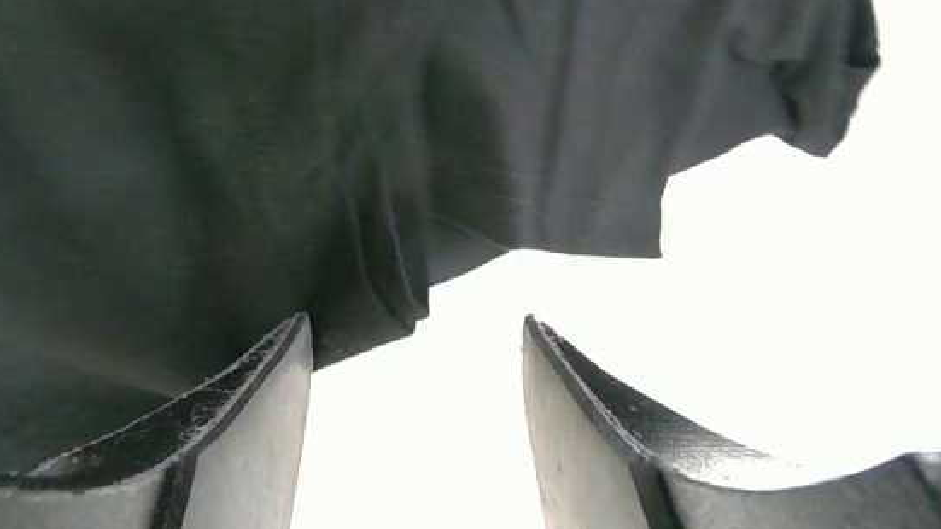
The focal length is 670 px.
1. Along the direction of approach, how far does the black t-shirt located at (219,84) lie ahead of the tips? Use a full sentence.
In the gripper's forward direction, the gap from the tips to the black t-shirt measures 2.5 centimeters.
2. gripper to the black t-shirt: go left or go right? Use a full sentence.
The lateral correction needed for the black t-shirt is to the left.
